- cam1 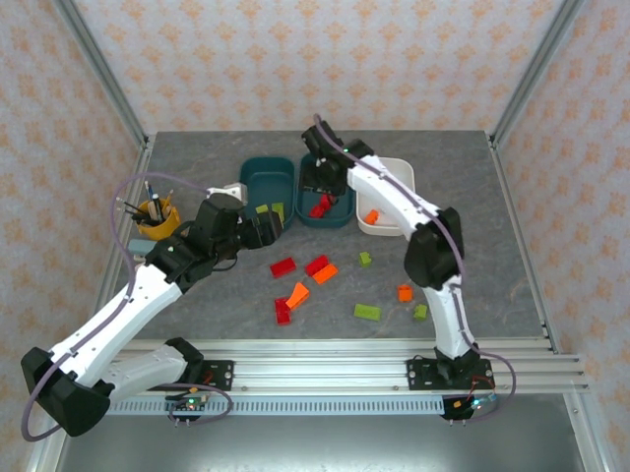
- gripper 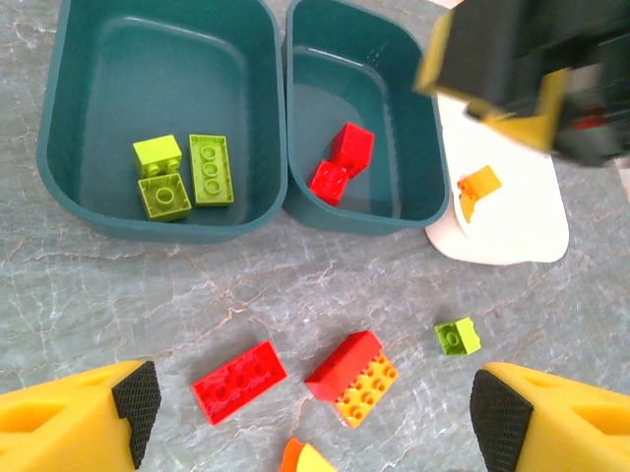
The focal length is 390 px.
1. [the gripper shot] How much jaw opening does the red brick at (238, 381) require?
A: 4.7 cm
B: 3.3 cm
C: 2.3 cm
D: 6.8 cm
B
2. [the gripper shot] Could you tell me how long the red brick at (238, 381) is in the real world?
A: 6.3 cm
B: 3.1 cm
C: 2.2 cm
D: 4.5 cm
A
